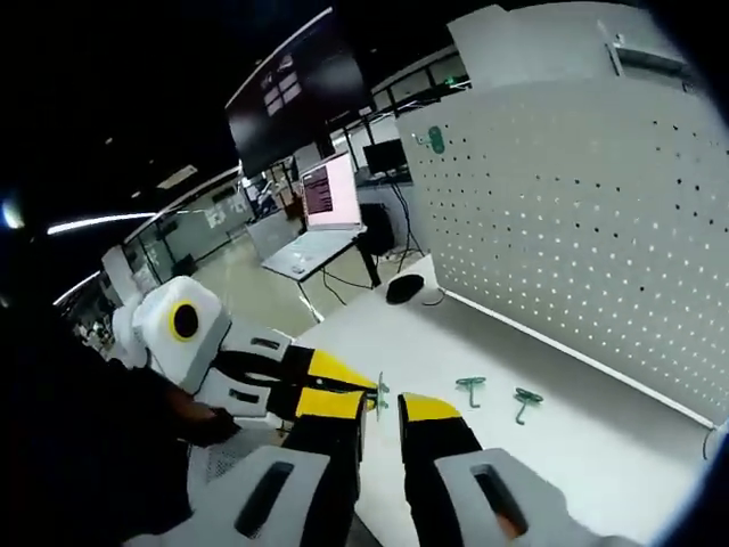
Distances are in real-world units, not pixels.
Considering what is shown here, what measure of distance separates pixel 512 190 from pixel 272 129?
699mm

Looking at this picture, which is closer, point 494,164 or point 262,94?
point 494,164

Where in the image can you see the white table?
(592, 456)

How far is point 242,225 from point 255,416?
6241 mm

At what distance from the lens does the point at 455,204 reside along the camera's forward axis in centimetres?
36.5

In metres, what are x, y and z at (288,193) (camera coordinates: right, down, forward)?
(-1.741, -1.667, 4.206)

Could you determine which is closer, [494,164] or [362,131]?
[494,164]

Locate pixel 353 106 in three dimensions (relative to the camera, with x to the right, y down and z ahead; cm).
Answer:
(-5.9, -40.0, 45.0)

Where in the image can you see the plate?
(592, 251)

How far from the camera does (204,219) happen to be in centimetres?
469.7

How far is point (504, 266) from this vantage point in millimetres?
340

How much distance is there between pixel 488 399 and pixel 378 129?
503.3 cm

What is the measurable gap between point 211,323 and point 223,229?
20.440 ft

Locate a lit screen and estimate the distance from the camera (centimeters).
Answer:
(330, 190), 73.7 centimeters

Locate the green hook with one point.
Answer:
[381, 394]

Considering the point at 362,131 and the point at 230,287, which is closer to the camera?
the point at 230,287

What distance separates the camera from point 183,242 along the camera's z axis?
177.36 inches

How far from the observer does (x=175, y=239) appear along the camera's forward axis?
14.369 feet

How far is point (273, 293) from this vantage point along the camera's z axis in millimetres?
2797

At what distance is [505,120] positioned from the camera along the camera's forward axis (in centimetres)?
21.1

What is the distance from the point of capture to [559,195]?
0.677 ft
